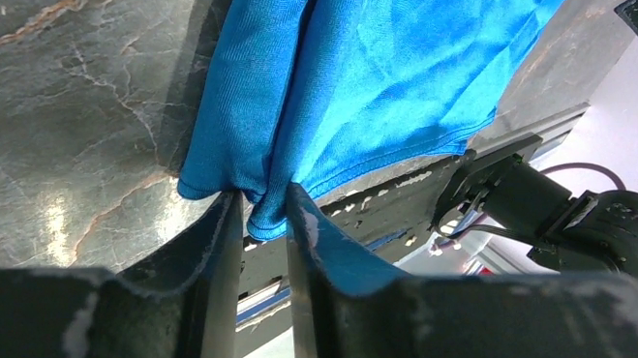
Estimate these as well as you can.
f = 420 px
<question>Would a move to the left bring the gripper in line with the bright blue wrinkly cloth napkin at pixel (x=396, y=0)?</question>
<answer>no</answer>
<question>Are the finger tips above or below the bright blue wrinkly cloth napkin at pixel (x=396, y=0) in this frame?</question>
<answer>below</answer>
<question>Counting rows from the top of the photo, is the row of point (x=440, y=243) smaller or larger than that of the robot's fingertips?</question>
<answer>larger</answer>
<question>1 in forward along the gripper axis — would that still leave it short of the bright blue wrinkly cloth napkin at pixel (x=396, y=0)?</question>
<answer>yes</answer>
